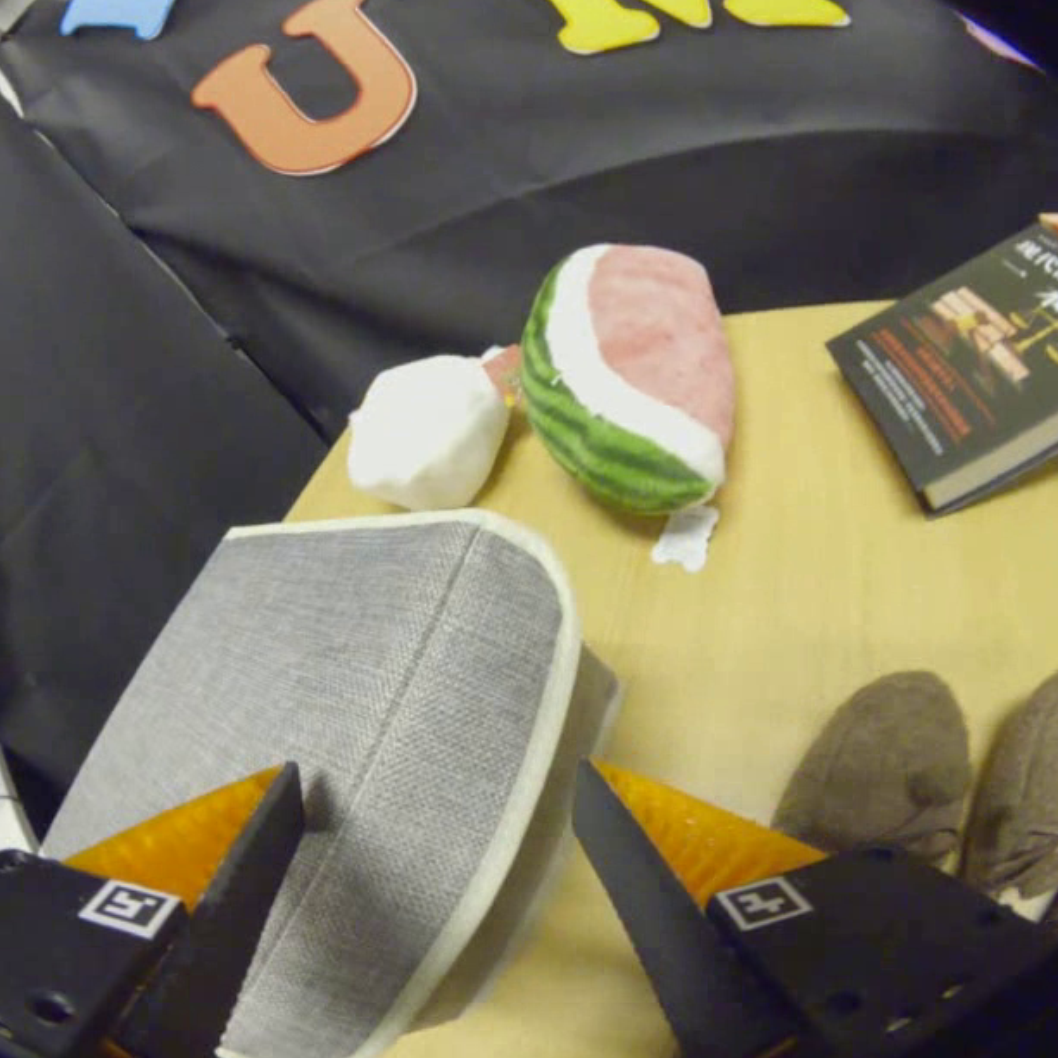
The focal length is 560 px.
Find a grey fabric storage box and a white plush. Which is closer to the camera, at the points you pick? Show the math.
Grey fabric storage box: pixel (371, 710), depth ≈ 15.9 cm
White plush: pixel (425, 428), depth ≈ 43.5 cm
Comparison: 15.9 < 43.5
Closer: grey fabric storage box
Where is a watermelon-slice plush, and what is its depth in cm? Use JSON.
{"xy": [636, 380], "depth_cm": 30.8}
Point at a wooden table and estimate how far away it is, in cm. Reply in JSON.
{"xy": [851, 587], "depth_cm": 25.3}
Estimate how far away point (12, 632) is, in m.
0.757
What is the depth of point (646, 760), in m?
0.257
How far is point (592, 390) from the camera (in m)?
0.319
